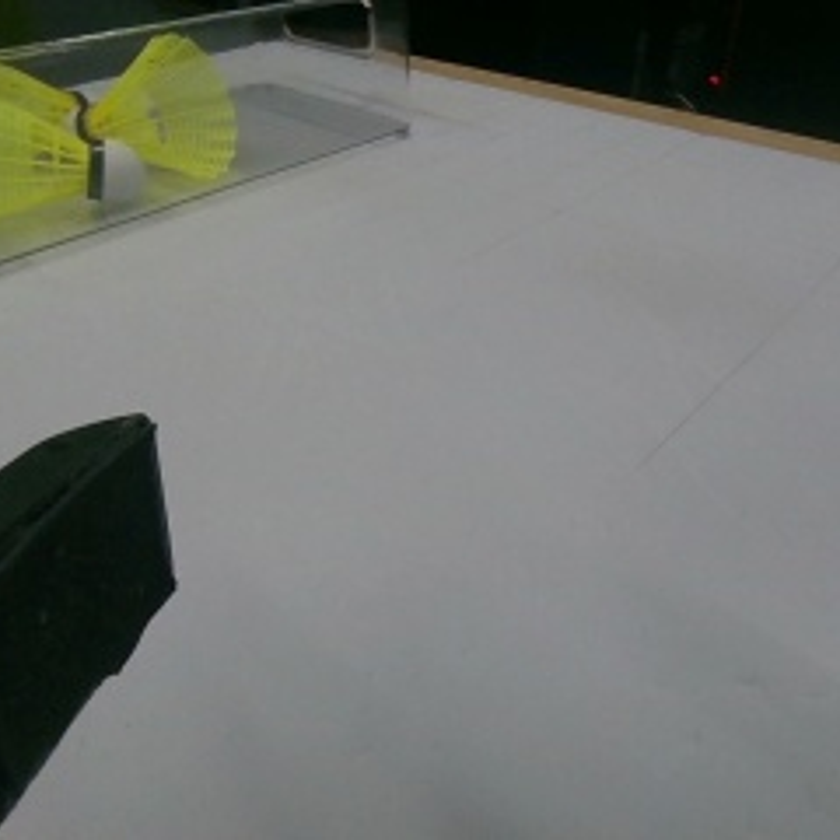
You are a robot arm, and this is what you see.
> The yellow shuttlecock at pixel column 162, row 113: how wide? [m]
0.056 m
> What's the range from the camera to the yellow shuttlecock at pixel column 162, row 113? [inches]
12.8 in
